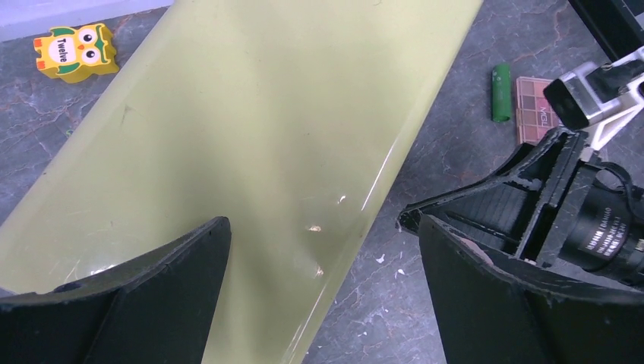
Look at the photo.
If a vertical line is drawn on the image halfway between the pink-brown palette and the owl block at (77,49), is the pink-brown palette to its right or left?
right
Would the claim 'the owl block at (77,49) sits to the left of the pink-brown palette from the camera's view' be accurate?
yes
